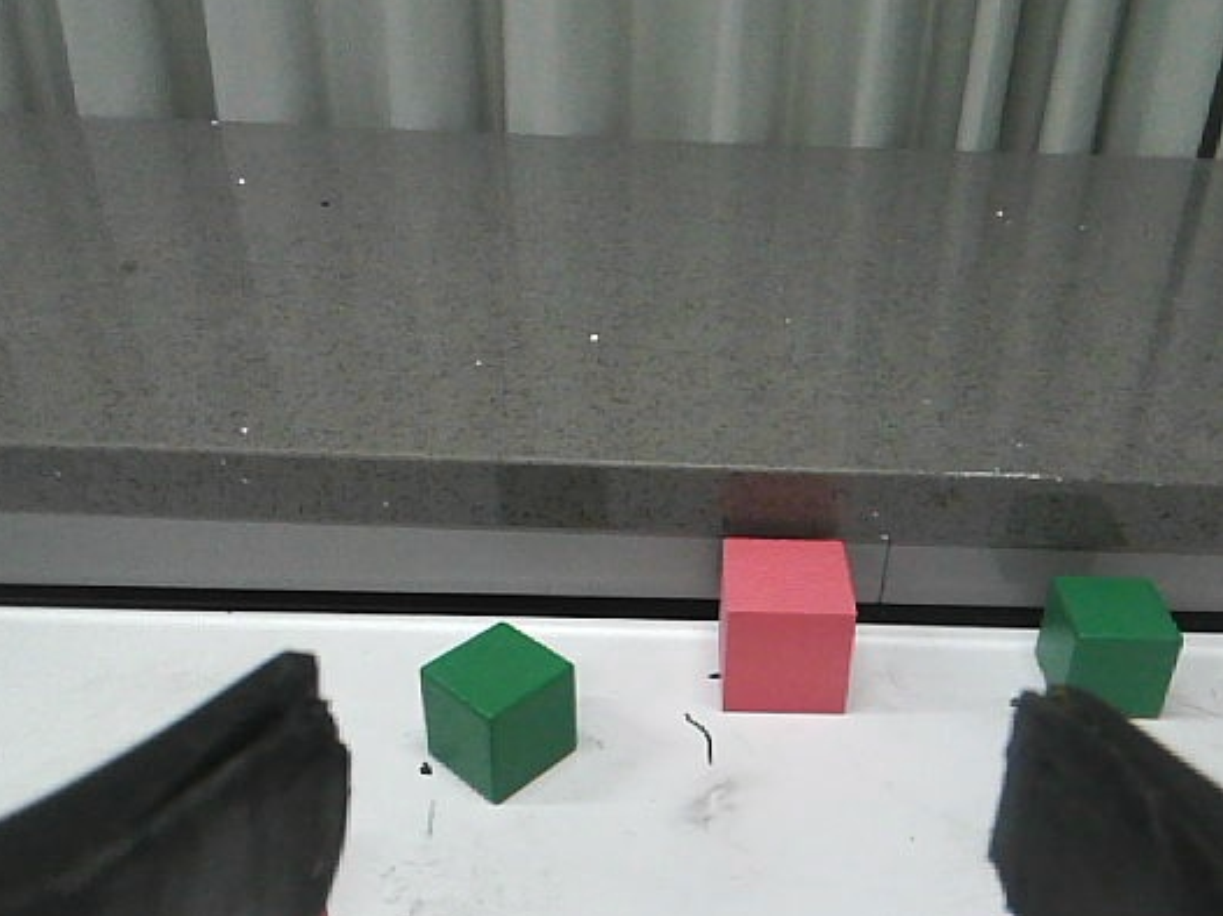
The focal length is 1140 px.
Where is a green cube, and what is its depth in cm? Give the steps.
Pixel: (498, 691)
Edge pixels: (432, 753), (567, 663)
Size in pixels = √((567 - 432)² + (753 - 663)²) = 162 px
Physical size ≈ 7.3 cm
Distance from the camera = focal length × physical size / size in pixels = 1140 × 7.3 / 162 = 51.4 cm
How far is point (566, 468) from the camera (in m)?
0.552
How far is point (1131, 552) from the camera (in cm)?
57.6
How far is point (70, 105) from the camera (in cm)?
112.6
